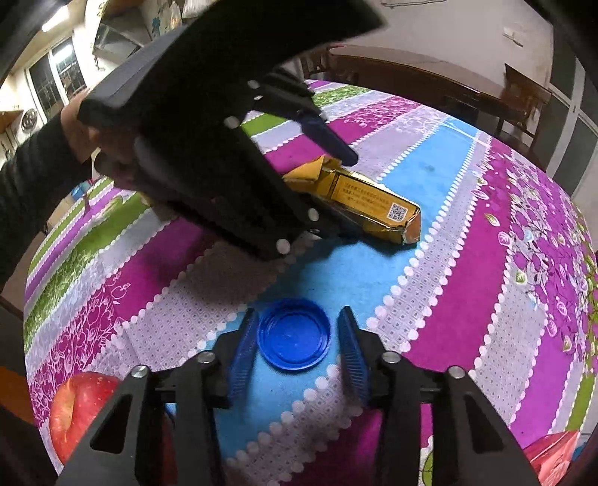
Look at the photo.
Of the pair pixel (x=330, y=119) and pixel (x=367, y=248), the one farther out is pixel (x=330, y=119).
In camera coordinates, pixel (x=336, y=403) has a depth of 103 mm.
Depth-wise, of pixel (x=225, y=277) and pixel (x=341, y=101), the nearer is pixel (x=225, y=277).
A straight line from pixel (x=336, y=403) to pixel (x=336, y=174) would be 149 mm long.
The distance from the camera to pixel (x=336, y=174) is 159 mm.
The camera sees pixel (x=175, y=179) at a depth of 75 mm.
